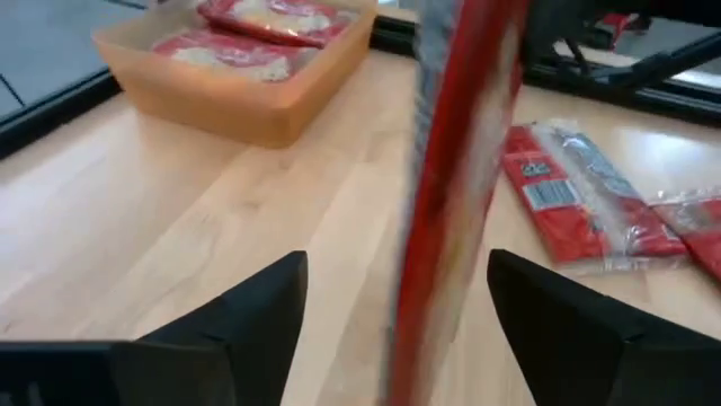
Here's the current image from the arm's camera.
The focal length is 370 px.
**Question:** Robot, how far up or down in your own frame do you need to shift to line up with the red popcorn bag at pixel (299,23)? Use a full sentence.
**Answer:** The gripper's vertical error to the red popcorn bag at pixel (299,23), expressed in its own frame, is 11 cm up.

**Question:** how far ahead of the gripper tips is the label-side bag at pixel (597,221) along its axis
Use a full sentence.
**Answer:** The label-side bag at pixel (597,221) lies ahead of the gripper tips, along the gripper axis, by 16 cm.

**Question:** I'm aiming for the label-side bag at pixel (597,221): left or right from here? Use a full sentence.
**Answer:** To reach the label-side bag at pixel (597,221), the hand has to go right.

